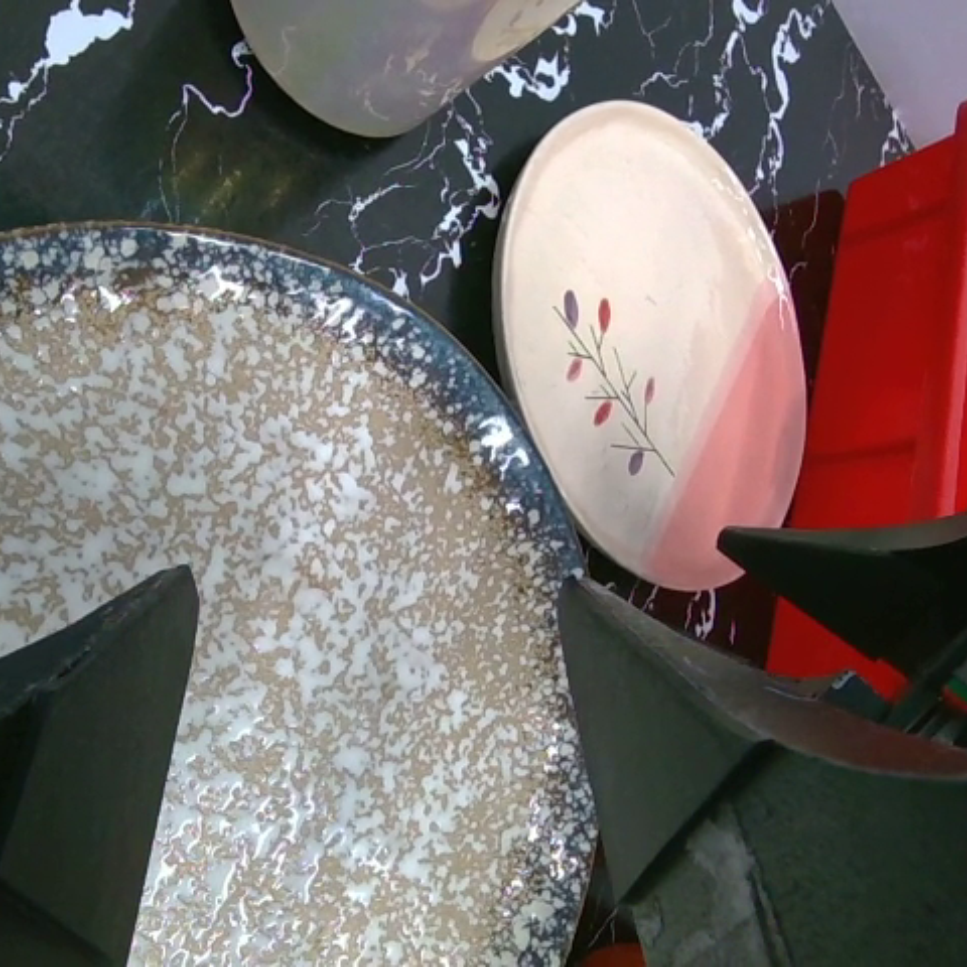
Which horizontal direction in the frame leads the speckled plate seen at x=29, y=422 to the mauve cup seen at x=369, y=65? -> right
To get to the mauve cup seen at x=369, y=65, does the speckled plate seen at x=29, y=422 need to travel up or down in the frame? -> up
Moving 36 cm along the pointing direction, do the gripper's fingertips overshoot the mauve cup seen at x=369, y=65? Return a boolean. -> true
